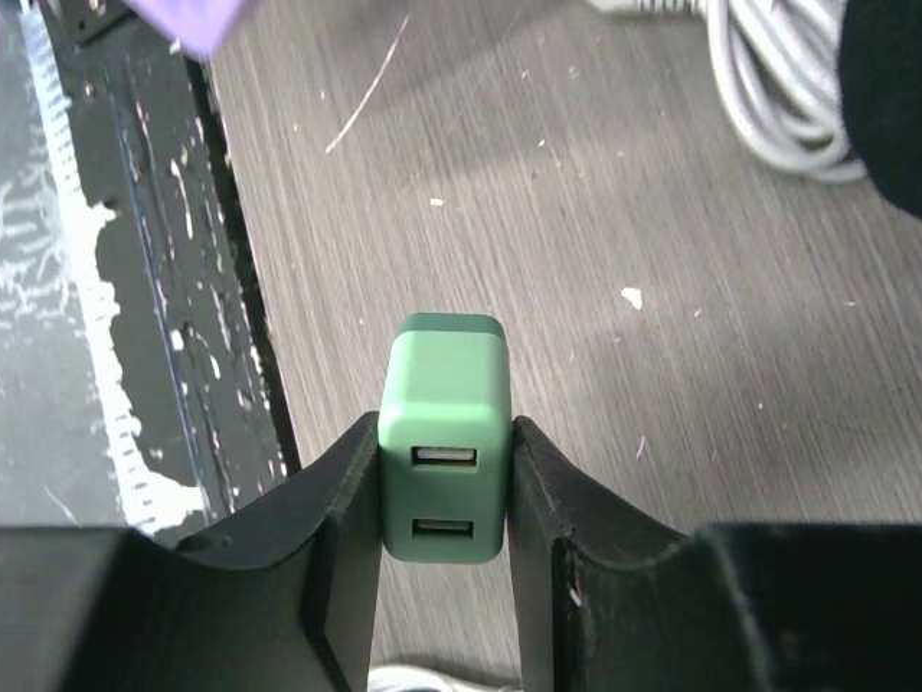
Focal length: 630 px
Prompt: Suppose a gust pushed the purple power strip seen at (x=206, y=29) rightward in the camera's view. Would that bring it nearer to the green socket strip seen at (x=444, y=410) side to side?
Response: yes

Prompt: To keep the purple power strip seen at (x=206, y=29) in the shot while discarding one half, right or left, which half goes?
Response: right

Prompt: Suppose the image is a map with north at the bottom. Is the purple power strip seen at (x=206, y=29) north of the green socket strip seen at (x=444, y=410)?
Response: no

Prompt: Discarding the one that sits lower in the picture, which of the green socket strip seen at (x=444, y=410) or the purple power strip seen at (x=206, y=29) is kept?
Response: the purple power strip

